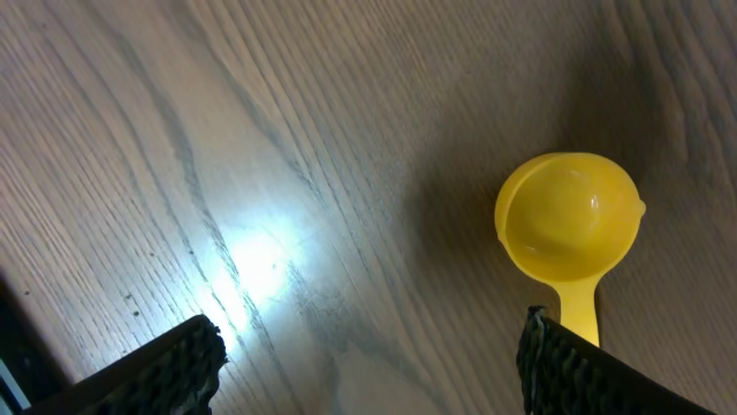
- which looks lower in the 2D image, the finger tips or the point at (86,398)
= the point at (86,398)
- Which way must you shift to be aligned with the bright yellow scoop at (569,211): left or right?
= right
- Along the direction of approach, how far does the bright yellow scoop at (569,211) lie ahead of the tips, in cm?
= 11
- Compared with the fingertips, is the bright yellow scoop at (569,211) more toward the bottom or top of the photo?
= top
